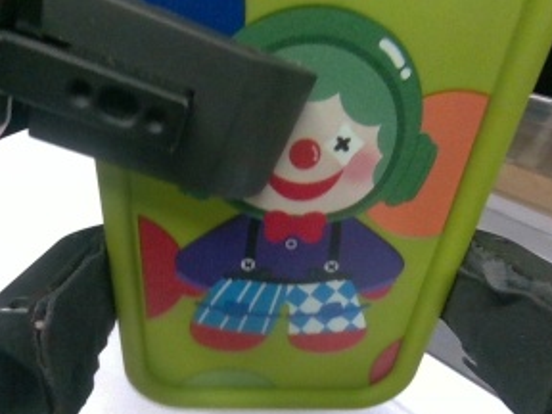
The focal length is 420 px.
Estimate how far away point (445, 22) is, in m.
0.067
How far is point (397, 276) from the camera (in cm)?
8.2
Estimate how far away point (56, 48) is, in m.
0.055
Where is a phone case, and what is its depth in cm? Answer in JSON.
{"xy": [280, 286], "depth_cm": 9.2}
